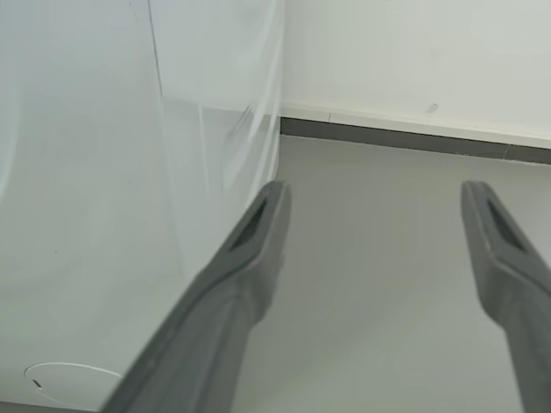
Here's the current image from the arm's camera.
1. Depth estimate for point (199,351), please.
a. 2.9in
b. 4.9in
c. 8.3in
a
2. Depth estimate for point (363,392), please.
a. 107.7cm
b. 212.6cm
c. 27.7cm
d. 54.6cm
d
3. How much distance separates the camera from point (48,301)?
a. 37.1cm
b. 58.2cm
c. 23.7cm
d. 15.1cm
a
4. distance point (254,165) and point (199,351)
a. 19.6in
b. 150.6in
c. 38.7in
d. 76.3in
a
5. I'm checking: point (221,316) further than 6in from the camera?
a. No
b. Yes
a
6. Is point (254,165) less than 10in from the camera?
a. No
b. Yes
a
